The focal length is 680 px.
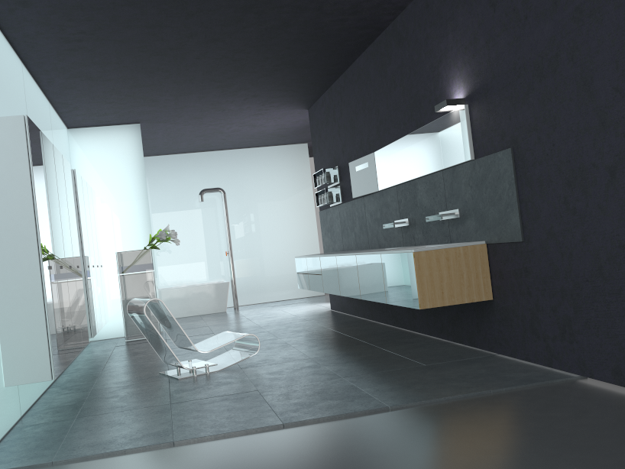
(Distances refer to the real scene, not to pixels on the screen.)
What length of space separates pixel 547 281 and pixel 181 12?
176 inches

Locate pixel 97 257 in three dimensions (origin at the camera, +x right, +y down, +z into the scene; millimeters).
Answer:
(-3365, 364, 10475)

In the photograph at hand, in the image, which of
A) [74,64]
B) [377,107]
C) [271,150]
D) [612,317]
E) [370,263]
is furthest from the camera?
[271,150]

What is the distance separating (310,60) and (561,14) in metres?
4.87

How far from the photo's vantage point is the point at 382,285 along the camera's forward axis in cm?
725

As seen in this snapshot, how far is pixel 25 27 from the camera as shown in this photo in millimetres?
6850

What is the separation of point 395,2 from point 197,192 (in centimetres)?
942

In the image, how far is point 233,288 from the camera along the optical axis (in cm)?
1539

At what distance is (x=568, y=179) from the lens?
16.8 ft

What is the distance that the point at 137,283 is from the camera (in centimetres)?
1118

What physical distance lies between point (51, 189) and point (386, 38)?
14.6ft

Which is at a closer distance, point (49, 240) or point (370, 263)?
point (49, 240)

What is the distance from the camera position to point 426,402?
4987mm

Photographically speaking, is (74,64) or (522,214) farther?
(74,64)

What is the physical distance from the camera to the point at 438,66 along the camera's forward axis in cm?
708

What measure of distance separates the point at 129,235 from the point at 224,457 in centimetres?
837

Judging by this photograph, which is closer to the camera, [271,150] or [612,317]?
[612,317]

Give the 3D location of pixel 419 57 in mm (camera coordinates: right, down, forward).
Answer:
(1179, -1946, 7511)

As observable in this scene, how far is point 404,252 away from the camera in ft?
21.3

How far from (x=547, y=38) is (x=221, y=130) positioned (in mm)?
9398

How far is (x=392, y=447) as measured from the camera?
4.01 meters

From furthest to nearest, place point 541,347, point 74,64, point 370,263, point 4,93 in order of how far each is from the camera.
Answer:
point 74,64
point 370,263
point 4,93
point 541,347

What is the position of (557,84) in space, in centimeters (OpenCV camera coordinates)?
(182, -112, 512)
